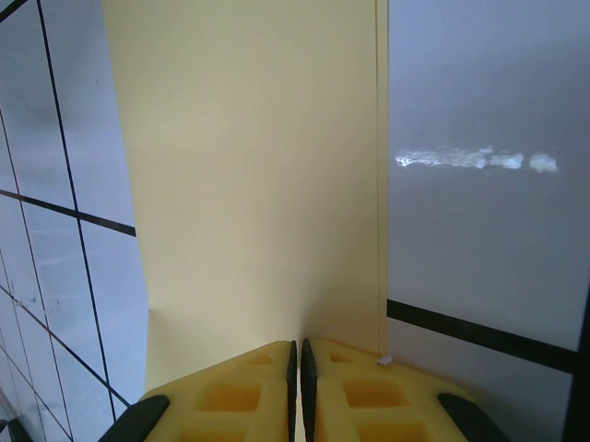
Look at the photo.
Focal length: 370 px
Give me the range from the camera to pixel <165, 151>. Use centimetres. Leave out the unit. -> 12
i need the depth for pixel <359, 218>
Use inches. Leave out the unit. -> 3
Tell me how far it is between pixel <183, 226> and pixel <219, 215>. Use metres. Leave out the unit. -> 0.02
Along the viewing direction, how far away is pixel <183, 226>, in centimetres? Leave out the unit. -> 12
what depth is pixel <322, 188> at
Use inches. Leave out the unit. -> 3
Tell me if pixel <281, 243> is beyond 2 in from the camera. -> yes
